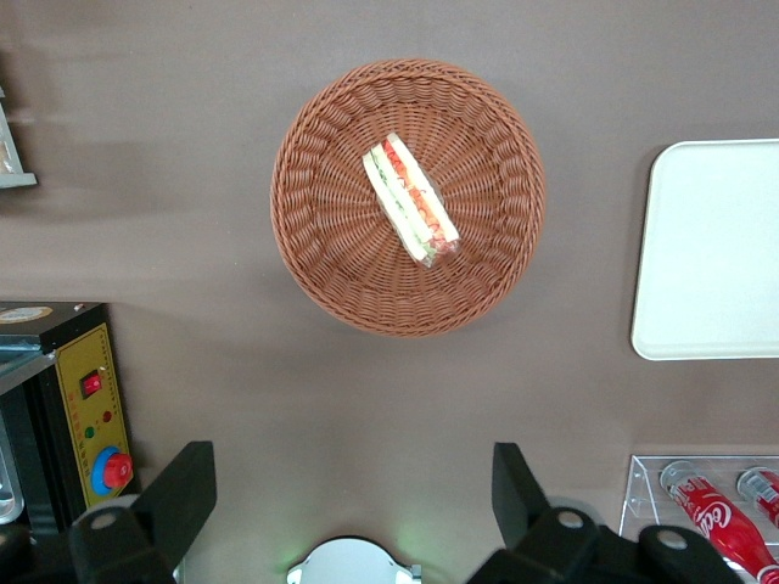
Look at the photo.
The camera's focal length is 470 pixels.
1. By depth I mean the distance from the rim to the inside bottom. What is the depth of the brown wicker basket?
4.6 centimeters.
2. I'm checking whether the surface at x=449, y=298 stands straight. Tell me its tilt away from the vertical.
38 deg.
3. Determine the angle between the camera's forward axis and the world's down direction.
16 deg.
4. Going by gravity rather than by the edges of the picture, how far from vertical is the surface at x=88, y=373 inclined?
0 deg.
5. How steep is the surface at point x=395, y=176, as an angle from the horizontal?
43 deg.
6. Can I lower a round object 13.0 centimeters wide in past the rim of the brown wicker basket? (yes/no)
Yes.
